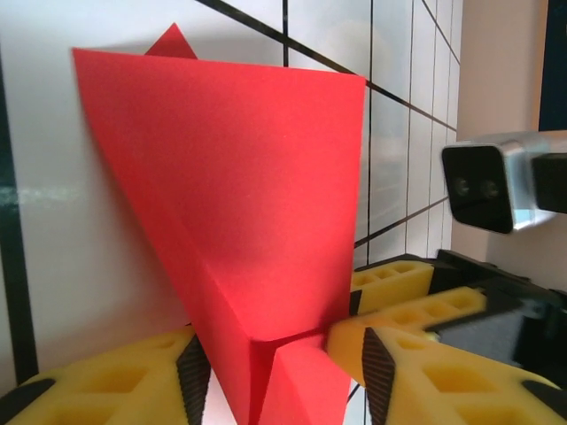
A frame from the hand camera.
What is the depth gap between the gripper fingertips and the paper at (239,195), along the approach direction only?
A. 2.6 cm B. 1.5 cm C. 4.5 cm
B

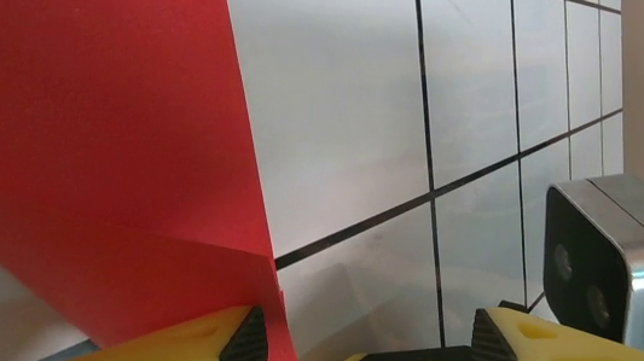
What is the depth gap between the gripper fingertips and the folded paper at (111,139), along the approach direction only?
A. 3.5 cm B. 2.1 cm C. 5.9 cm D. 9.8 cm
B

